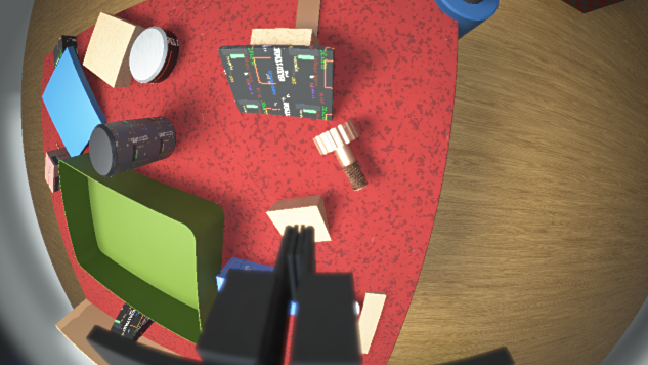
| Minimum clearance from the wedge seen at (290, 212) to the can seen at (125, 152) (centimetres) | 17.5 cm |
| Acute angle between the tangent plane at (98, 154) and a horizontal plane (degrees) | 0° |
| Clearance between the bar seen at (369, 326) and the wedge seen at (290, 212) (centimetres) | 10.1 cm |
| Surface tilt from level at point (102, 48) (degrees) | 0° |
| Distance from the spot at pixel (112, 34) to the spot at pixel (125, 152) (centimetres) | 24.0 cm |
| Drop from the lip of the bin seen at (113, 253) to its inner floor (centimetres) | 7.7 cm |
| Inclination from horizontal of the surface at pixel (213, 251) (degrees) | 90° |
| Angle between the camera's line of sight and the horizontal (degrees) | 72° |
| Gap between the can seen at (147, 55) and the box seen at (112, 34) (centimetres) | 0.9 cm |
